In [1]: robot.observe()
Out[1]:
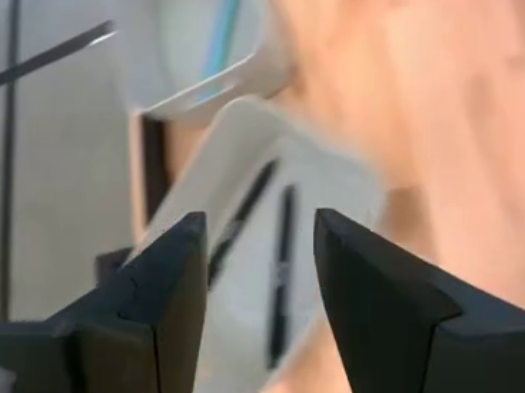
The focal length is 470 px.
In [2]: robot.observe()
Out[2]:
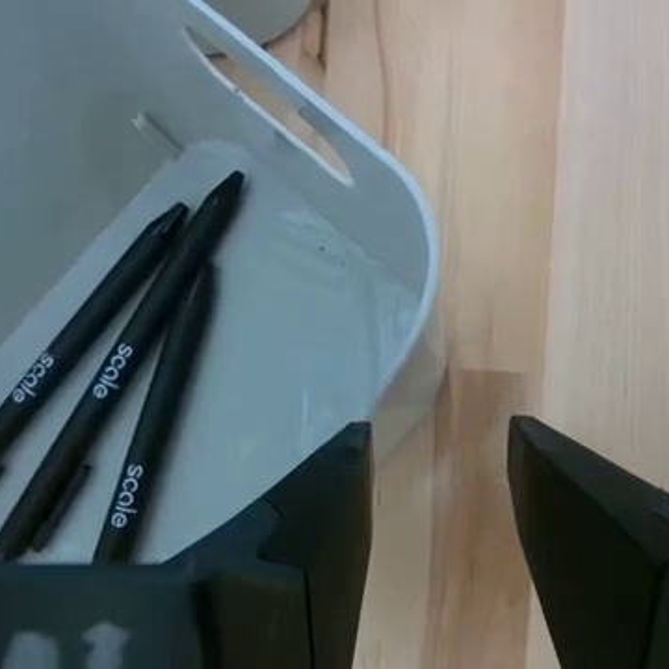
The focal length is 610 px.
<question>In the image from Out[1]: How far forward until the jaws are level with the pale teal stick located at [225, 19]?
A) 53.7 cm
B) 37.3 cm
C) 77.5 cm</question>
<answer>B)</answer>
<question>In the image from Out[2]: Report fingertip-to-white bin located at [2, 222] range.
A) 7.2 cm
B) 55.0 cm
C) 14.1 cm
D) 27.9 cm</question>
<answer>C)</answer>
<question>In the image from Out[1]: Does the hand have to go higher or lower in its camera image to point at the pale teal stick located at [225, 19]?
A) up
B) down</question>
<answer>A)</answer>
